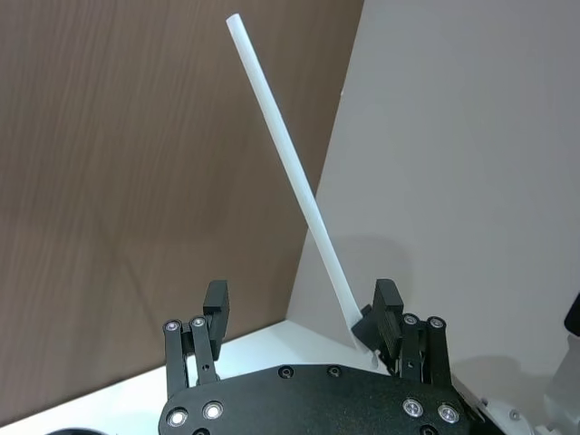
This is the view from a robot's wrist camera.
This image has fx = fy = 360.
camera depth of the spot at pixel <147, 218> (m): 0.45
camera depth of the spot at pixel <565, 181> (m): 0.61
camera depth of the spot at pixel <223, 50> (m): 0.50
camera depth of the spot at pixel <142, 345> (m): 0.50
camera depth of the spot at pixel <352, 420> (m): 0.09
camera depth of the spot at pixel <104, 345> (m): 0.44
